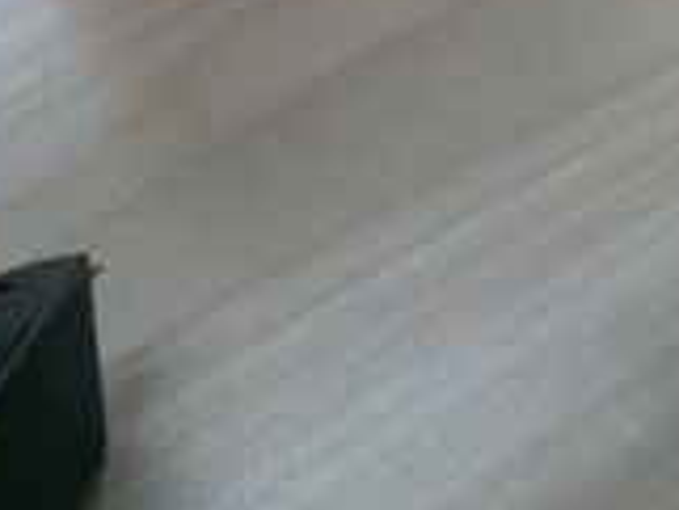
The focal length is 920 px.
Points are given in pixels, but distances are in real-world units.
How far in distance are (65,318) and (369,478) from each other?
42 millimetres

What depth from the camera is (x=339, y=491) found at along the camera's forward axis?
106 millimetres

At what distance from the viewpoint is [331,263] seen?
0.120m

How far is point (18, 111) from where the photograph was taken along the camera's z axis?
0.131m

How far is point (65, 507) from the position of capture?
84 millimetres

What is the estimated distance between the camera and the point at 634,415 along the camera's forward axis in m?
0.110

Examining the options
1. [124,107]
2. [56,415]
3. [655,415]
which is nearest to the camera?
[56,415]

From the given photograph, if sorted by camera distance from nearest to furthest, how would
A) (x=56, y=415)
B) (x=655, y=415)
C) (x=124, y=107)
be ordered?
(x=56, y=415)
(x=655, y=415)
(x=124, y=107)

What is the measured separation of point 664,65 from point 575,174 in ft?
0.082

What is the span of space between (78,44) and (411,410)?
0.242 feet

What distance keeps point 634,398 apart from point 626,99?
46mm

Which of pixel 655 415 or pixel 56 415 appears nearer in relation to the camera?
pixel 56 415

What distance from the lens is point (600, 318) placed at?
116 millimetres

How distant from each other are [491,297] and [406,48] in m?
0.042

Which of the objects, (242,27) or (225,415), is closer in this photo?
(225,415)

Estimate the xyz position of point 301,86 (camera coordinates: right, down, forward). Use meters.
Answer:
(-0.005, -0.024, 0.133)

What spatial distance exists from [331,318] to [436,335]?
1.3cm

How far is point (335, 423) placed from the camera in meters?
0.109

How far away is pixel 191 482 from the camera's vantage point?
0.349 feet

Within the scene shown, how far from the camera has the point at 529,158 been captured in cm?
12.7

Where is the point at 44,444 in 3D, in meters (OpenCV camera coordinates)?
(-0.025, 0.016, 0.079)

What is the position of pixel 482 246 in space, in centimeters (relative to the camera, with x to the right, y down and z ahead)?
(1.9, -0.1, 12.1)

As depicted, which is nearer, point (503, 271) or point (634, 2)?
point (503, 271)
